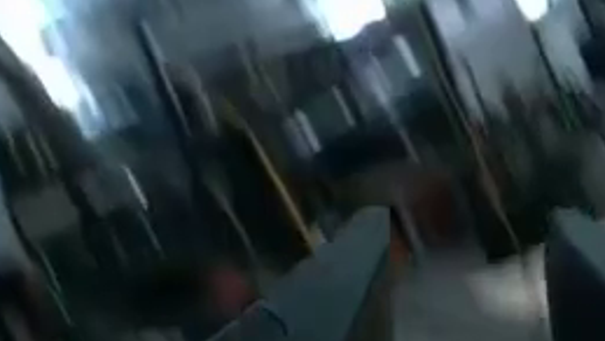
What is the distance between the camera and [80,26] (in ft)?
13.93

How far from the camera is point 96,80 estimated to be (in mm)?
4264

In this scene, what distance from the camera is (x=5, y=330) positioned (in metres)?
4.09

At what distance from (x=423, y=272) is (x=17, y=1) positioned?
2.76 m

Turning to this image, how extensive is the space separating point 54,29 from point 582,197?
3192mm

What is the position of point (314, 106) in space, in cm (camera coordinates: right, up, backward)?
(8.3, 38.9, -455.0)

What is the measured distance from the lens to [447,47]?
180.06 inches

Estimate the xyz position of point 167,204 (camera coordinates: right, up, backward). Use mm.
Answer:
(-723, -176, -4290)

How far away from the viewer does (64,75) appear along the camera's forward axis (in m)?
4.23

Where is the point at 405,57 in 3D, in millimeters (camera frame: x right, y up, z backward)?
(639, 696, -4576)

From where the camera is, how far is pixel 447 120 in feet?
15.05

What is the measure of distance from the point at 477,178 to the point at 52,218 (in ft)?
7.93

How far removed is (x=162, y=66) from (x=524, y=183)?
7.404ft

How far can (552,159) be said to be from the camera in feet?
14.86

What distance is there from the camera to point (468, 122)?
15.035ft

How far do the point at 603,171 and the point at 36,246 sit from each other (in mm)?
3251

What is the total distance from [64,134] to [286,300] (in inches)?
170.91

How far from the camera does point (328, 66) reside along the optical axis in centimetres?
454.6
